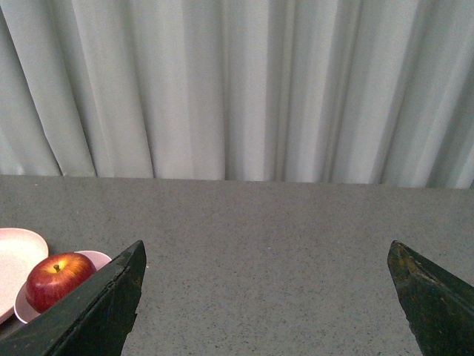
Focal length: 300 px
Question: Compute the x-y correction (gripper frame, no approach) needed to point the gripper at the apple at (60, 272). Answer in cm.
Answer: left 22.1 cm, down 20.0 cm

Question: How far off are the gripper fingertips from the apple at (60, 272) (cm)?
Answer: approx. 34.4 cm

